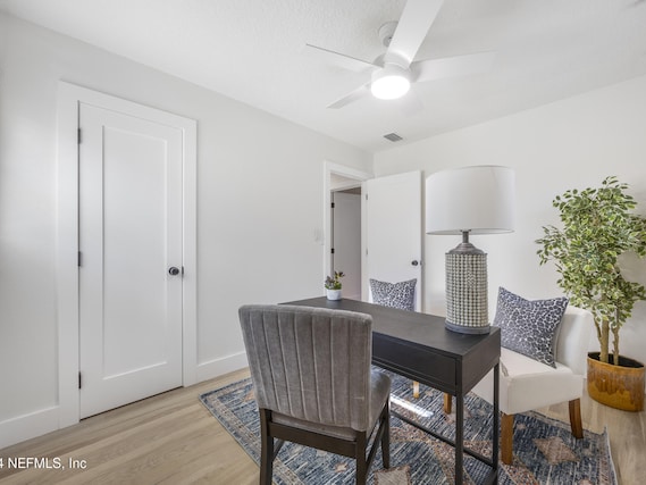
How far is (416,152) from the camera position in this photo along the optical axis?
11.8 feet

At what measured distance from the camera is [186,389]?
2316mm

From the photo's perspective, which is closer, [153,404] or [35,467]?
[35,467]

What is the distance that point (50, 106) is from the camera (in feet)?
5.88

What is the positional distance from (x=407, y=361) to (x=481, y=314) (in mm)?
404

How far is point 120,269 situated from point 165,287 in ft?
1.06

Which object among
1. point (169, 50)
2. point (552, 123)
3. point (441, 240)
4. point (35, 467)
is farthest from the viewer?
point (441, 240)

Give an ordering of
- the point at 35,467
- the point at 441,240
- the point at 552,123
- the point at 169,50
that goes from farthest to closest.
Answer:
the point at 441,240 > the point at 552,123 > the point at 169,50 > the point at 35,467

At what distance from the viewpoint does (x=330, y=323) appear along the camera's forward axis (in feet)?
3.13

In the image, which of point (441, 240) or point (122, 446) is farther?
point (441, 240)

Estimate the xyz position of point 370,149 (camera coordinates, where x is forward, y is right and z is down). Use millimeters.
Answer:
(3941, 646, -1254)

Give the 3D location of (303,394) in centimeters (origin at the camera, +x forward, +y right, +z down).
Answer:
(107, -7, 56)

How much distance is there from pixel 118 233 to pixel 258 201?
1148 mm

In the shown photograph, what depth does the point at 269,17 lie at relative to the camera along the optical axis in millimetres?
1651

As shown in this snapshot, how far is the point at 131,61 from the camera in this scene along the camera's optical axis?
210 centimetres

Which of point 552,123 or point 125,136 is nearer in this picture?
point 125,136

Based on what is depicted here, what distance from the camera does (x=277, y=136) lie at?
2958 mm

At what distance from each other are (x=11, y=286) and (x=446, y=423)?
8.84 feet

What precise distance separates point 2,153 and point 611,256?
3765 mm

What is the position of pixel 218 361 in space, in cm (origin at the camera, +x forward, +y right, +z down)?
(252, -90, 103)

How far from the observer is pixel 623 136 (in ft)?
7.48

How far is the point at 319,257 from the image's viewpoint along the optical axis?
3.35m

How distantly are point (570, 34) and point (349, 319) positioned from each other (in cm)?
220
